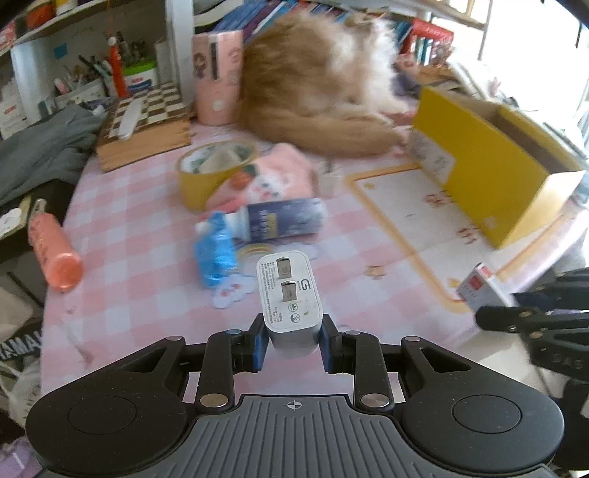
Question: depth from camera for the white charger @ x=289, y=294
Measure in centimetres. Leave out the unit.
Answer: 12.1

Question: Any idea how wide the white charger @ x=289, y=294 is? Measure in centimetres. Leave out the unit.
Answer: 2.5

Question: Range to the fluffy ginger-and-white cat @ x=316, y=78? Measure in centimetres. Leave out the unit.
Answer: 34.1

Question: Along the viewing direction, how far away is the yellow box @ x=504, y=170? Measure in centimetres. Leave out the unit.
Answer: 23.1

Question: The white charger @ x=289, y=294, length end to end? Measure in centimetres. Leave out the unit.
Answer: 4.8

